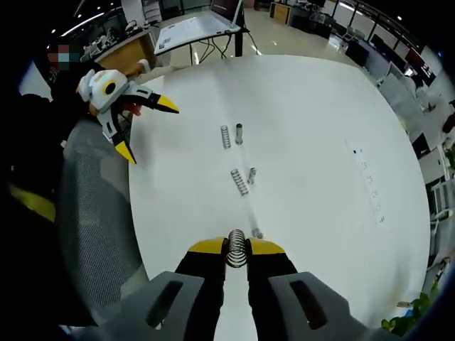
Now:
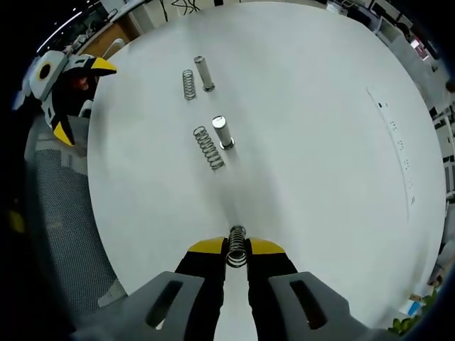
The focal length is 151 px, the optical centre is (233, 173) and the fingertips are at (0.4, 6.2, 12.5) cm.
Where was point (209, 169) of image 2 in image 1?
[239, 195]
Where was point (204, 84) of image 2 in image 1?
[236, 138]
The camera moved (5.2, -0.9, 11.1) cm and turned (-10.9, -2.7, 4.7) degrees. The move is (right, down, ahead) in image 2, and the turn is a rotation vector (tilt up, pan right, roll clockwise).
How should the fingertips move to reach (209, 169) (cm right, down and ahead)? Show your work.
Match in image 1: (239, 195)
Lens distortion: small
Without the rotation = (239, 195) rotated by (10.9, 2.7, -4.7) degrees = (247, 165)
Shift in x = 247 - 209 = 38 px
Pixels from centre = 247 - 233 = 14 px
Depth = (focal length * move right - pixels from centre * move ahead) / shift = (151 * 5.2 - 14 * 11.1) / 38 = (785.2 - 155.4) / 38 = 629.8 / 38 = 16.6 cm
Right of the camera = (x - centre x) * depth / focal length = (209 - 233) * 16.6 / 151 = -2.6 cm
Down from the camera = (y - centre y) * depth / focal length = (169 - 173) * 16.6 / 151 = -0.4 cm
From the fingertips = (right, down, depth) - fingertips = (-2.6, -0.4, 16.6) - (0.4, 6.2, 12.5) = (-3.0, -6.6, 4.1) cm
Between the fingers? no
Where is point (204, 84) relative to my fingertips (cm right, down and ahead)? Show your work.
Match in image 1: (236, 138)
Lens distortion: too large to triangulate
Estimated depth ≈ 17.1 cm
Right of the camera ≈ -3.8 cm
Down from the camera ≈ -11.8 cm
From the fingertips = (right, down, depth) - fingertips = (-3.8, -11.8, 17.1) - (0.4, 6.2, 12.5) = (-4.2, -18.0, 4.6) cm
Between the fingers? no
